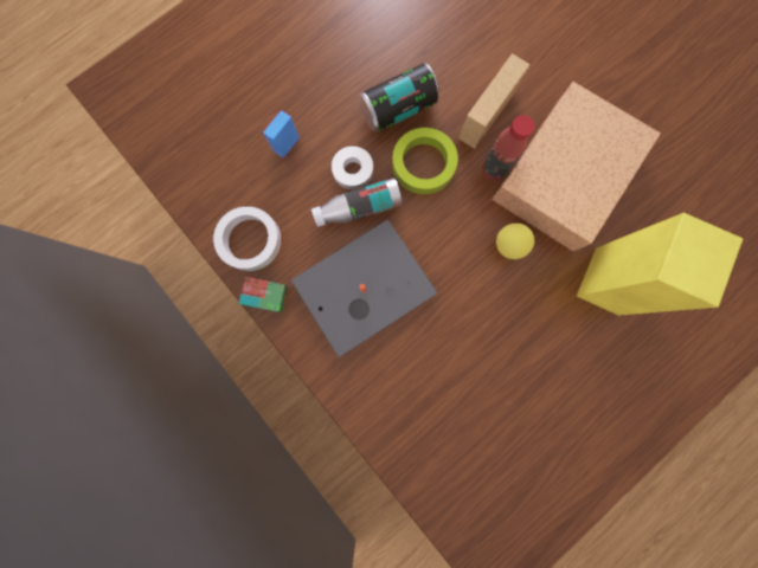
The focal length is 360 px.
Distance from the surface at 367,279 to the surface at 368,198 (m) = 0.131
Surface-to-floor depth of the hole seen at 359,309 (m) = 0.013
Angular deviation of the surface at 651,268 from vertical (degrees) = 0
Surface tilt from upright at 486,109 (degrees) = 89
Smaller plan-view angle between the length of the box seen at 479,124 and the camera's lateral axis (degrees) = 55
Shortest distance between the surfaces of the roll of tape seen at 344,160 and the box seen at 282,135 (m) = 0.079
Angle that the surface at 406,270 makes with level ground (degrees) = 0
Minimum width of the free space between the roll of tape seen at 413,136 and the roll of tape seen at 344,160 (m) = 0.034
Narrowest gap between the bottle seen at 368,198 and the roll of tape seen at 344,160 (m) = 0.012
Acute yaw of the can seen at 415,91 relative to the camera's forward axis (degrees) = 66
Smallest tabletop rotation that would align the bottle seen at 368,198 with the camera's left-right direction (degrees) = 18
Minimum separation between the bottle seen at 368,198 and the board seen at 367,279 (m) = 0.015
